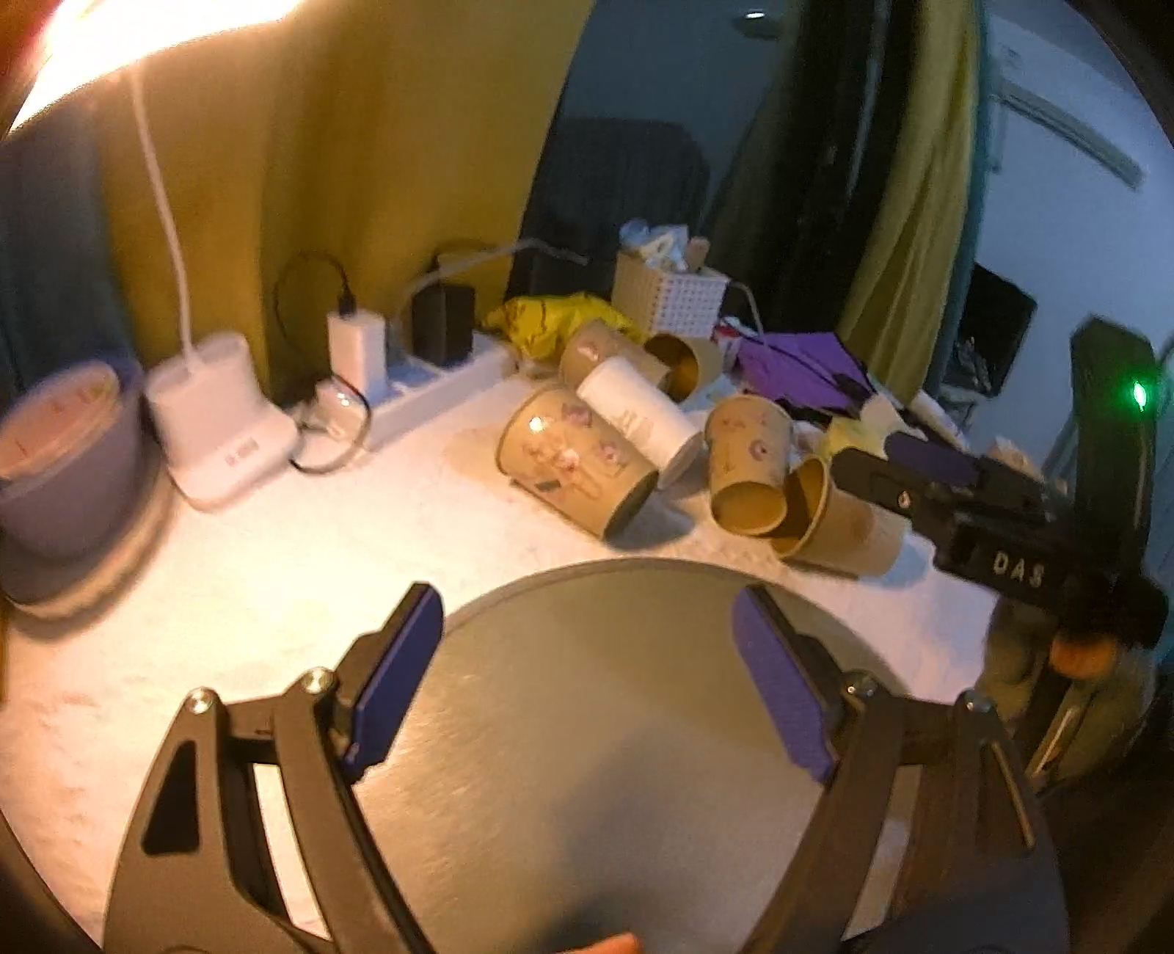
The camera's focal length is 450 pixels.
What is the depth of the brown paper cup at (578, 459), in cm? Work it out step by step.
Physical size ≈ 6.0 cm
Edges: (547, 503), (605, 421)
Size in the image = sqrt((605 - 547)^2 + (503 - 421)^2) = 100 px
Depth = focal length * physical size / size in the image = 450 * 6.0 / 100 = 27.0 cm
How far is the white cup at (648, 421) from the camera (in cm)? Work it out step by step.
Physical size ≈ 9.6 cm
Edges: (598, 365), (688, 467)
Size in the image = sqrt((688 - 598)^2 + (467 - 365)^2) = 136 px
Depth = focal length * physical size / size in the image = 450 * 9.6 / 136 = 31.8 cm
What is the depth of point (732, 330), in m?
0.501
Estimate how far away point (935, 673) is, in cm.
21.6
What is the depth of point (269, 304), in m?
0.262
